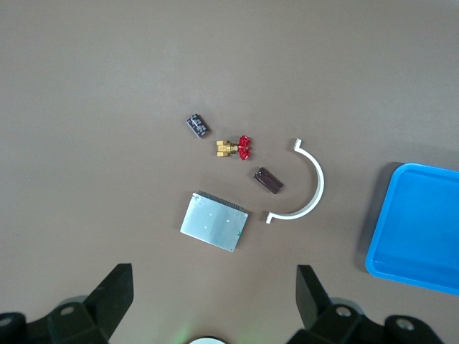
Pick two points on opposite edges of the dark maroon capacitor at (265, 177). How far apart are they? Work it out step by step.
True size ≈ 6.1 cm
Edges: (258, 171), (279, 189)
Size in the image = √((279 − 258)² + (189 − 171)²) = 28 px
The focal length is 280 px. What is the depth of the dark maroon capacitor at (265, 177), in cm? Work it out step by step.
Distance from the camera = focal length × true size ÷ size in the image = 280 × 6.1 ÷ 28 = 61.0 cm
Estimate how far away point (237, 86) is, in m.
0.601
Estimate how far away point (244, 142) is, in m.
0.583
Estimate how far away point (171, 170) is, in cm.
64.7
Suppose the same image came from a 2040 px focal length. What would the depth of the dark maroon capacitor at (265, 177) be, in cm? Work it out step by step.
Distance from the camera = focal length × true size ÷ size in the image = 2040 × 6.1 ÷ 28 = 444.4 cm
